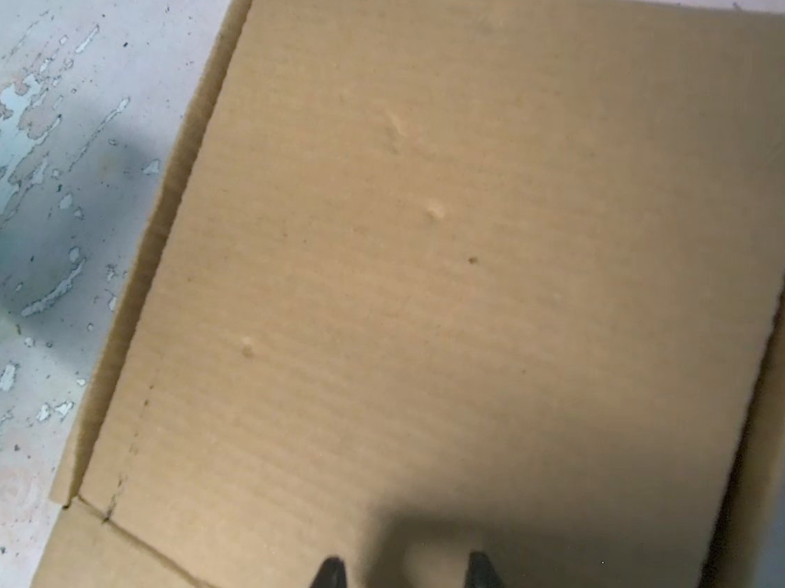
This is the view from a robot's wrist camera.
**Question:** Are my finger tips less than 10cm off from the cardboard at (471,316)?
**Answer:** Yes.

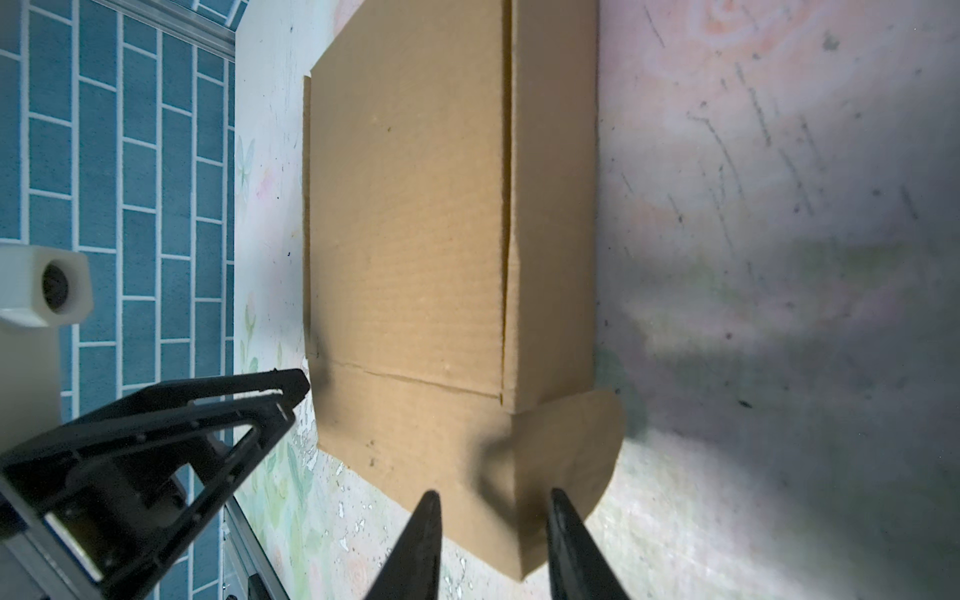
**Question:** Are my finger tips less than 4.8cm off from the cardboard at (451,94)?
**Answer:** No.

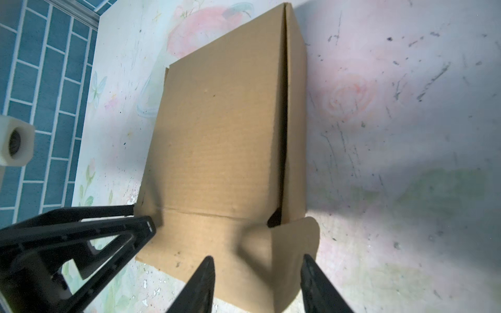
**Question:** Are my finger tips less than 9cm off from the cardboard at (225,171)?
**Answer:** Yes.

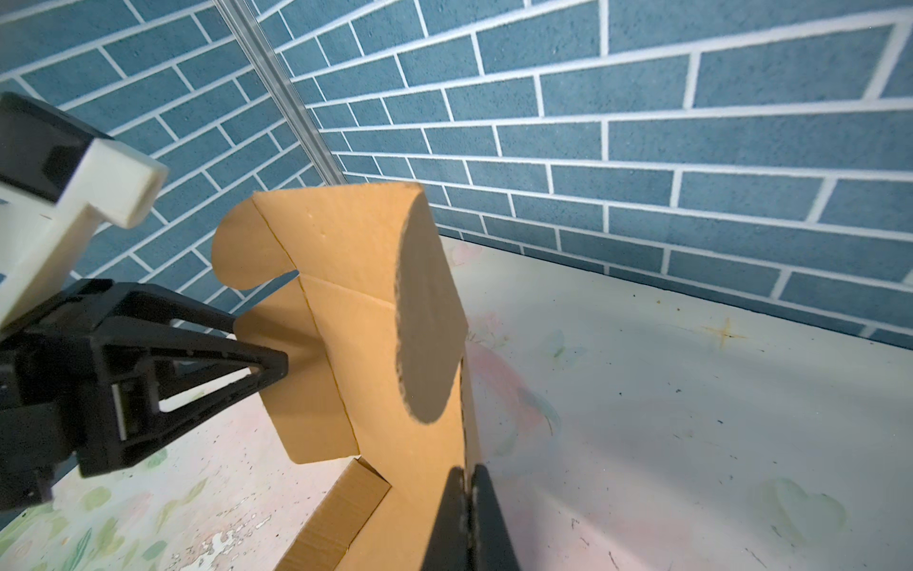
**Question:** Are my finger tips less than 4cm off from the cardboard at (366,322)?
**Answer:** No.

